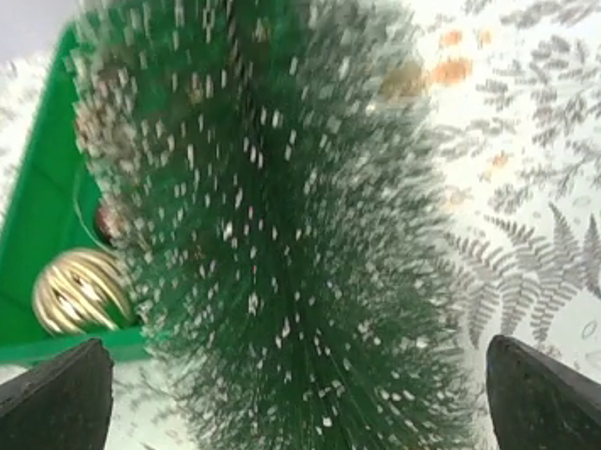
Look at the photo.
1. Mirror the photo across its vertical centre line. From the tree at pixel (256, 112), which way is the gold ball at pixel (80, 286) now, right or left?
Right.
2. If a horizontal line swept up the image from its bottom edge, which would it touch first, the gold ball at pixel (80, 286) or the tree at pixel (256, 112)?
The gold ball.
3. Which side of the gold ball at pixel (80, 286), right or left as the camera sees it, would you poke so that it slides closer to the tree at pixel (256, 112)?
Left.
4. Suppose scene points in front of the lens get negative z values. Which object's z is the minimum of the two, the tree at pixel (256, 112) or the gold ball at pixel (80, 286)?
The gold ball.
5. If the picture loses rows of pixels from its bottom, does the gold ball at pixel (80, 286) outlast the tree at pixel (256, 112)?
No.
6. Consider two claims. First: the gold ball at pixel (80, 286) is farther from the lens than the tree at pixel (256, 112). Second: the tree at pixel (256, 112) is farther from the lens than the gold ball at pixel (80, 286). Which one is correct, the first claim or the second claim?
The first claim.
